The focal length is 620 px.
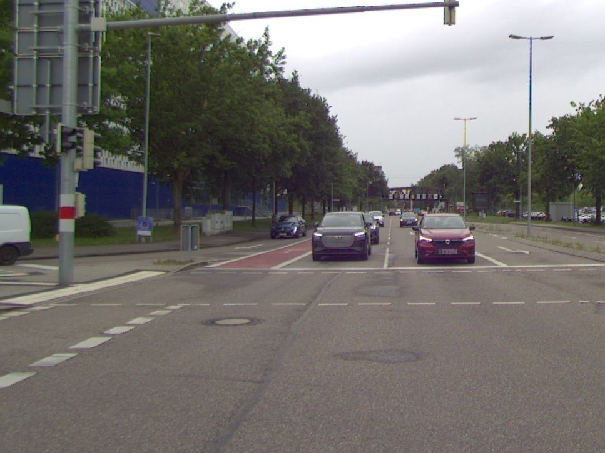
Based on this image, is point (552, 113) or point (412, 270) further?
point (552, 113)

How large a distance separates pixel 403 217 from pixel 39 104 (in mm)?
48494

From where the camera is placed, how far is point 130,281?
13405 millimetres

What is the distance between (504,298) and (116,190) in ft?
191

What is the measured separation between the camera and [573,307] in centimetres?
856

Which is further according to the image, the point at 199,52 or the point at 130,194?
the point at 130,194

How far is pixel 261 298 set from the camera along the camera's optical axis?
1036 cm

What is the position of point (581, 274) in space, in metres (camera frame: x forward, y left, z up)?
(12.72, -6.08, -1.03)

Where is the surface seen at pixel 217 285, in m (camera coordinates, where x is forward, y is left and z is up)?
(12.38, 1.58, -1.08)

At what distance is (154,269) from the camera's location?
15994mm

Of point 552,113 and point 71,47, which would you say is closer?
point 71,47

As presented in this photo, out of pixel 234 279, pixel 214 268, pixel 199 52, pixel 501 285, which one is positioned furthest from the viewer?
pixel 199 52

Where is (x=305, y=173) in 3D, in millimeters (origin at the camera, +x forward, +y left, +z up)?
(66777, -456, 5482)

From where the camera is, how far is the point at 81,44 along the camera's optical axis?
1386cm

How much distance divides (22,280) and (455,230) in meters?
10.9

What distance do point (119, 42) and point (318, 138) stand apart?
103ft

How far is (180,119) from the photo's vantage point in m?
35.1

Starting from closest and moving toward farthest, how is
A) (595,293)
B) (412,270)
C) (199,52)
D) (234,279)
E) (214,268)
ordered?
1. (595,293)
2. (234,279)
3. (412,270)
4. (214,268)
5. (199,52)

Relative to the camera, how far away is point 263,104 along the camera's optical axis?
34547 mm

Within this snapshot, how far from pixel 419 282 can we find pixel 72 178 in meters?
7.59

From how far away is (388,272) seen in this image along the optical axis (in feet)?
46.0

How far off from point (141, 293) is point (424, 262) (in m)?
8.39

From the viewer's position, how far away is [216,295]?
10.8 meters
